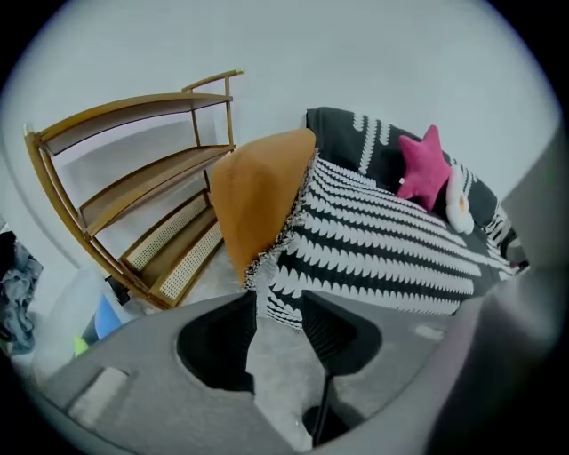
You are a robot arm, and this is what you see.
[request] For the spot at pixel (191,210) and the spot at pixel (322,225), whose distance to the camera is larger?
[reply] The spot at pixel (191,210).
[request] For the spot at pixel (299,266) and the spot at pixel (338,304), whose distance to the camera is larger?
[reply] The spot at pixel (299,266).
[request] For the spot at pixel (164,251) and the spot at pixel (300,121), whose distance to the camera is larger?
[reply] The spot at pixel (164,251).
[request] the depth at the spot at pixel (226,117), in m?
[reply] 0.582m.
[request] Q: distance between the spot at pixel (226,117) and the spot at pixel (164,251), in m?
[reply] 0.839m.
